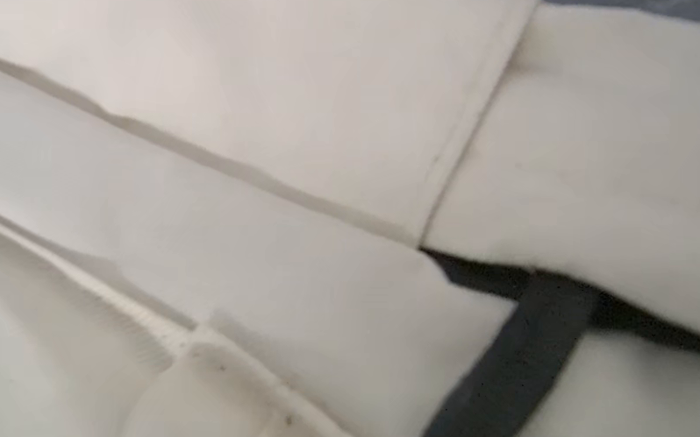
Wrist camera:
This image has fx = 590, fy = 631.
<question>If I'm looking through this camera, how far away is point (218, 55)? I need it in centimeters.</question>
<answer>Approximately 12.4 centimeters</answer>
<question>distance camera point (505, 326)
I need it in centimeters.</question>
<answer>Approximately 9.2 centimeters</answer>
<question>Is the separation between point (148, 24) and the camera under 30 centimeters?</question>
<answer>Yep</answer>
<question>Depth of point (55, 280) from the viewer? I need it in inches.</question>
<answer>Approximately 4.3 inches</answer>
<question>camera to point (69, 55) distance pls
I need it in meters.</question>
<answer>Approximately 0.138 meters</answer>
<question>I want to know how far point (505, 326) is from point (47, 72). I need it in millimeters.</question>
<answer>Approximately 119 millimeters</answer>
